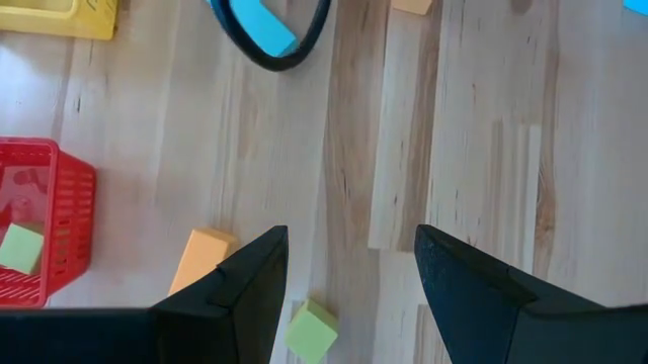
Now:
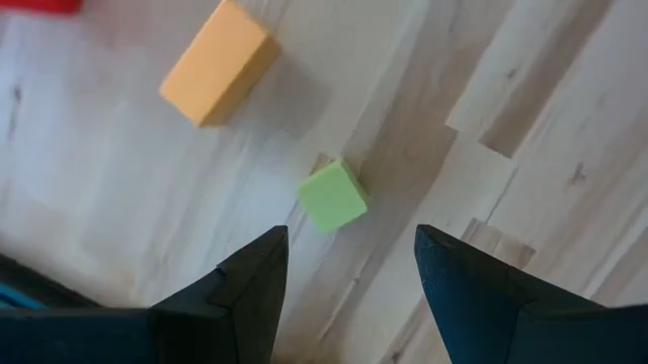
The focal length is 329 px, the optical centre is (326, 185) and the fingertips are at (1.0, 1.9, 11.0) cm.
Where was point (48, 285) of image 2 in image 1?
out of view
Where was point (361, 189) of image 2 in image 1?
[330, 318]
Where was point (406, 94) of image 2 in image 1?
[334, 238]
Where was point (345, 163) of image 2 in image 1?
[312, 302]
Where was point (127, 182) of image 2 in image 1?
out of view
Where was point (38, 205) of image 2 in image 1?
out of view
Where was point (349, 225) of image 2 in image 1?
[329, 351]
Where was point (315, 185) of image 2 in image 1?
[296, 330]
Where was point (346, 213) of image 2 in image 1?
[324, 345]
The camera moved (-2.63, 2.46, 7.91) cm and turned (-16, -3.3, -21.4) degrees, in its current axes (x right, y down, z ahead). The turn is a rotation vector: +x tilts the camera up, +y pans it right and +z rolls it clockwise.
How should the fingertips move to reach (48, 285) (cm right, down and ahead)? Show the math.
In image 1: out of view, so can't triangulate
Depth ~ 22.9 cm
Right of the camera ~ -19.7 cm
Down from the camera ~ 7.1 cm
Offset = (right, down, depth) - fingertips = (-19.7, 7.1, 22.9) - (1.0, 1.9, 11.0) = (-20.7, 5.2, 11.9) cm
Is that point where the fingertips would close? no
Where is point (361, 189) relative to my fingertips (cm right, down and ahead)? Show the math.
In image 1: (330, 318)
Lens distortion: small
Without the rotation = (330, 318) rotated by (16, 3.3, 21.4) degrees = (319, 218)
Disparity in x = 319 - 361 = -42 px
Pixels from centre = 319 - 326 = -7 px
Depth = (focal length * move right - pixels from centre * move ahead) / disparity = (329 * (-2.63) - (-7) * 7.91) / (-42) = (-865.27 - (-55.37)) / (-42) = -809.9 / (-42) = 19.3 cm
Right of the camera = (x - centre x) * depth / focal length = (361 - 326) * 19.3 / 329 = 2.1 cm
Down from the camera = (y - centre y) * depth / focal length = (189 - 185) * 19.3 / 329 = 0.2 cm
Offset = (right, down, depth) - fingertips = (2.1, 0.2, 19.3) - (1.0, 1.9, 11.0) = (1.1, -1.7, 8.3) cm
Is that point where the fingertips would close? no
